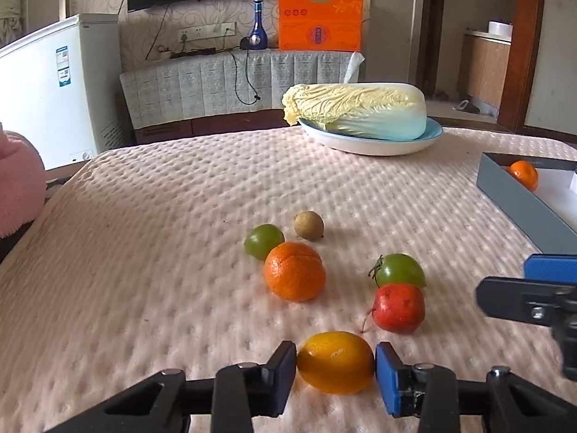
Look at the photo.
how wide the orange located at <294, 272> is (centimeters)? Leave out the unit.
3.9

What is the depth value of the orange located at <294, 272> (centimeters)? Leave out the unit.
20.6

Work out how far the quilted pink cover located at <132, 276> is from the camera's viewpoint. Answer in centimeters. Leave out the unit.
22.9

